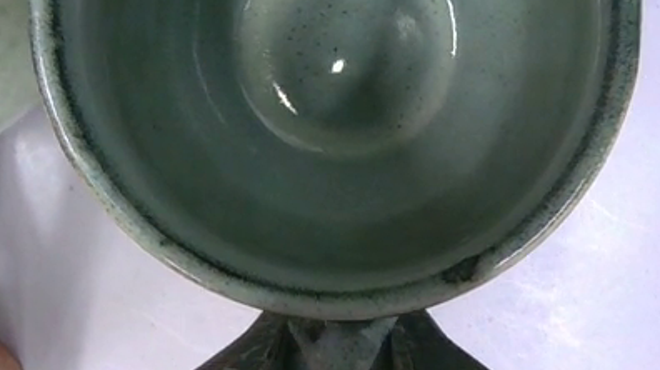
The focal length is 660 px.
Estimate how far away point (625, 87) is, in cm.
8.4
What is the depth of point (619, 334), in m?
0.185
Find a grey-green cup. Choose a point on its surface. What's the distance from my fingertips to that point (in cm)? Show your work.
Where the fingertips would meet: at (350, 294), depth ≈ 14.9 cm
Grey-green cup: at (339, 25), depth ≈ 11.1 cm
Forward = object depth - fingertip depth = 11.1 - 14.9 = -3.8 cm
Right of the fingertips ≈ -0.1 cm
Down from the fingertips ≈ -5.1 cm
Distance = sqrt(forward^2 + right^2 + down^2) = sqrt((-3.8)^2 + (-0.1)^2 + (-5.1)^2) = 6.4 cm
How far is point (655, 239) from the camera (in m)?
0.179
